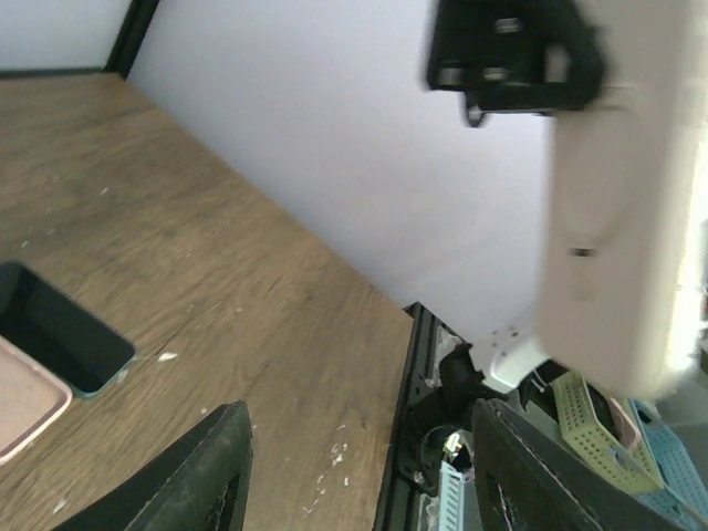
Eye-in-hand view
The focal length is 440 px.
**Looking at this frame, should the TCP go left to align with the pink case at pixel (35, 397)? Answer in JSON.**
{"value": true}

**Is the gripper currently to the right of the phone at pixel (42, 321), so that it must move left? Answer in JSON.**
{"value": true}

**How far should I advance the hand so its fingertips are level with the pink case at pixel (35, 397) in cm? A rough figure will do. Answer in JSON.**
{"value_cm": 20}

**How far in front of the tool tip does the phone at pixel (42, 321) sit along the approach axis, ignoring sideways offset in cm? A rough figure will do. Answer in JSON.**
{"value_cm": 26}

